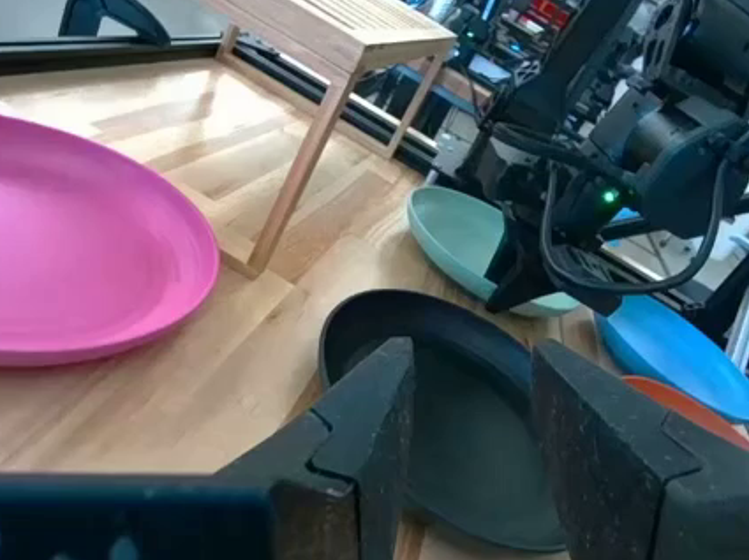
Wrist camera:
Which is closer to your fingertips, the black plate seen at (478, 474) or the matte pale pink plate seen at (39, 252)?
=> black plate
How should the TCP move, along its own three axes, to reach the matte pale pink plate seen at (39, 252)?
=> 21.6 cm to the left / 4.0 cm down / 18.6 cm forward
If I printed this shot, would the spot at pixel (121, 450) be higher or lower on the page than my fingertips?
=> lower
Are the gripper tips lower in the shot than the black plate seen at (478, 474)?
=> no
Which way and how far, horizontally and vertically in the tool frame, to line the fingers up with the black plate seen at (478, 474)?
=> 1.7 cm to the right / 16.5 cm down
